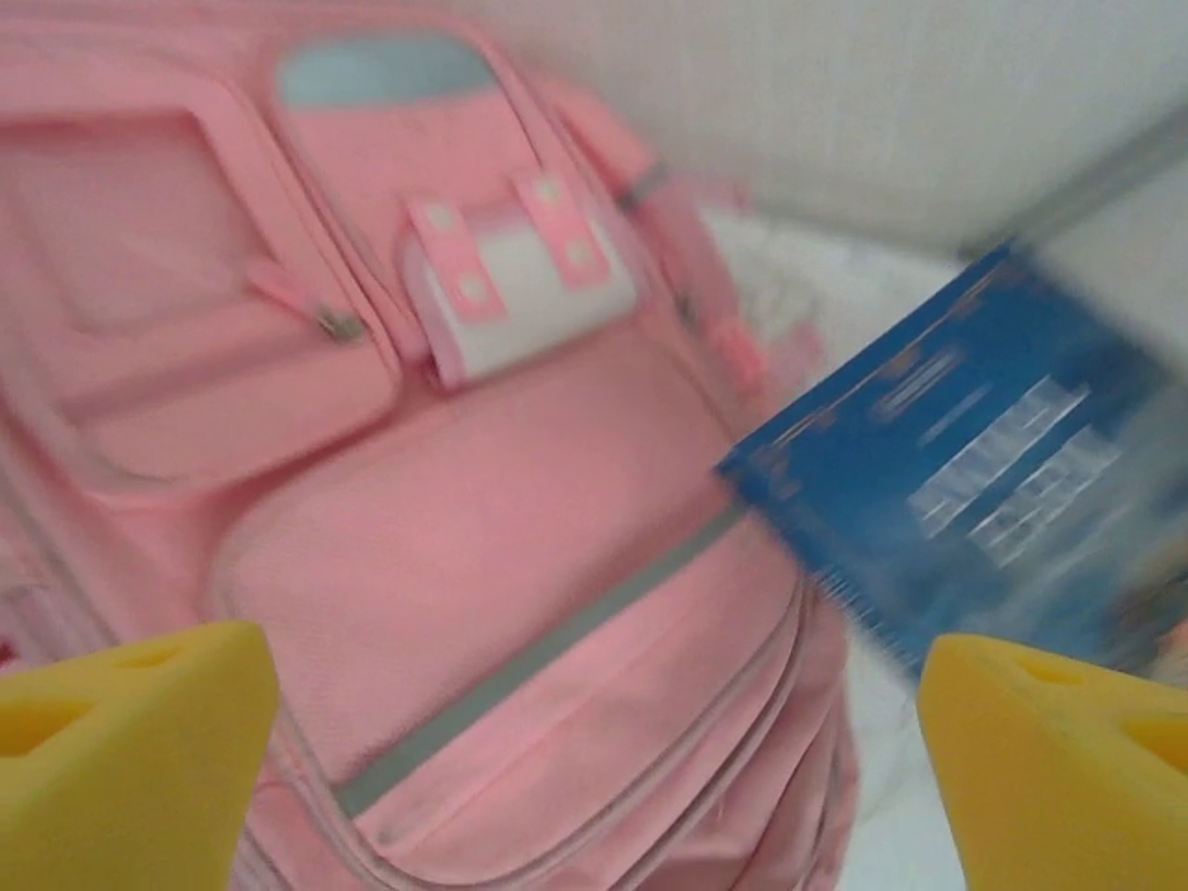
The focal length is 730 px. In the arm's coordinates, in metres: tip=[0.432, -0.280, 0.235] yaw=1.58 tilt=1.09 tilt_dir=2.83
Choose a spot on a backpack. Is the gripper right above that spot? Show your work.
Backpack: pixel (381, 362)
Going straight down, the gripper lands at: (330, 803)
Gap right in the image ≈ -0.010 m (as if seen from straight overhead; perspective puts the point's pixel right of the landing spot)
Gap up in the image ≈ 0.144 m
Image right, in the arm's axes = (cos(yaw), sin(yaw)) = (cos(1.58), sin(1.58)) = (-0.009, 1.000)
Image up, in the arm's axes = (-sin(yaw), cos(yaw)) = (-1.000, -0.009)
Move = gap right * image right + gap up * image up = -0.010 * (-0.009, 1.000) + 0.144 * (-1.000, -0.009) = (-0.144, -0.011) m
Target = tip + move = (0.432, -0.280) + (-0.144, -0.011) = (0.288, -0.291) m
Distance to move = sqrt((-0.144)^2 + (-0.011)^2) = 0.144 m
Lined up (within 0.02 m)? 0.144 >= 0.02, so no
